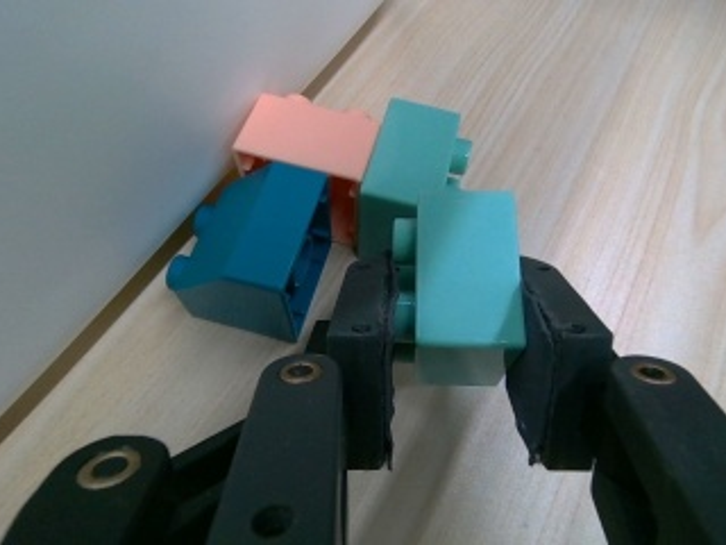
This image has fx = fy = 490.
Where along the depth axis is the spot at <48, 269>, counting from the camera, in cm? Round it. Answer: 10 centimeters
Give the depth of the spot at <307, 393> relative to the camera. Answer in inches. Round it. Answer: 3 inches
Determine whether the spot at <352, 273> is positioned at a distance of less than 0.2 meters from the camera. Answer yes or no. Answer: Yes
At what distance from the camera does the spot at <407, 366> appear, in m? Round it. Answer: 0.13 meters
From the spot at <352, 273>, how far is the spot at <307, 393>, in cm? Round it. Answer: 3 centimeters
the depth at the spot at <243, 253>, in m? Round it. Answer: 0.11 meters
